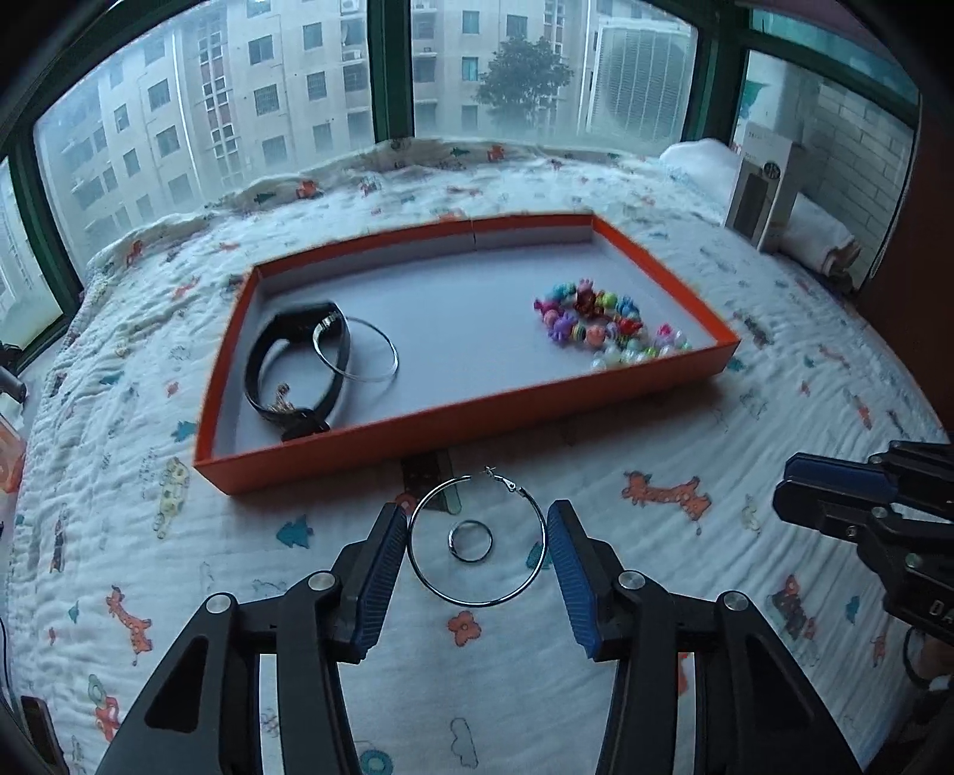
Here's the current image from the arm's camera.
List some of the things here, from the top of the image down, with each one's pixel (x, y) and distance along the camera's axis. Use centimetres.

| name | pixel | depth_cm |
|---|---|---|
| colorful bead bracelet | [611, 324] | 19.9 |
| black fitness band | [296, 325] | 20.6 |

